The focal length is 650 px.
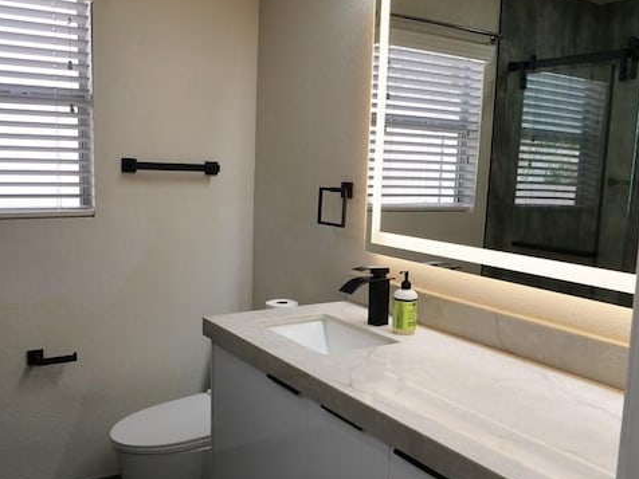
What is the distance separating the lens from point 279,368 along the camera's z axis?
158cm

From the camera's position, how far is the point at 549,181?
162cm

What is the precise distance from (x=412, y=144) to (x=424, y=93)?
0.16 metres

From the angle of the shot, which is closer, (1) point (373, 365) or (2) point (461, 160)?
(1) point (373, 365)

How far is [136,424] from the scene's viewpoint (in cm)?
225

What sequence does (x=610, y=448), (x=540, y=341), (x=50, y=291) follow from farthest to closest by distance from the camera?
(x=50, y=291), (x=540, y=341), (x=610, y=448)

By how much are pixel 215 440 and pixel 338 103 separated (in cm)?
121

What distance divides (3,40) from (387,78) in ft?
4.41

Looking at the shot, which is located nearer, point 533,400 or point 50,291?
point 533,400

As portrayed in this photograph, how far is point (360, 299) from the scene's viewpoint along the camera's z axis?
224cm

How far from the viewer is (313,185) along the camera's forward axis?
8.00 ft

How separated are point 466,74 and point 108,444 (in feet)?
6.46

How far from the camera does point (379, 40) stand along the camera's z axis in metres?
2.10

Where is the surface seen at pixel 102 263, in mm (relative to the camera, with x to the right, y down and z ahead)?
(-843, 94, 2487)

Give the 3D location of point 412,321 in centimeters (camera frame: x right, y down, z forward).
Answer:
(27, 24, 186)

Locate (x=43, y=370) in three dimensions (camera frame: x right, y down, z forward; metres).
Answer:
(-1.05, 0.50, 2.42)

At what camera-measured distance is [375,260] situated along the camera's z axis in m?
2.18

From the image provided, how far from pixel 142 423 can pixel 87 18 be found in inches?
58.6

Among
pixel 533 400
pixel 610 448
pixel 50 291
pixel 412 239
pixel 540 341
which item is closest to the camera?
pixel 610 448

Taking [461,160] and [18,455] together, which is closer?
[461,160]

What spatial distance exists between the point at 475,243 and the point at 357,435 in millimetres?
710

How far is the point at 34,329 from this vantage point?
2.39 meters

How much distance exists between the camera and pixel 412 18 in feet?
6.60
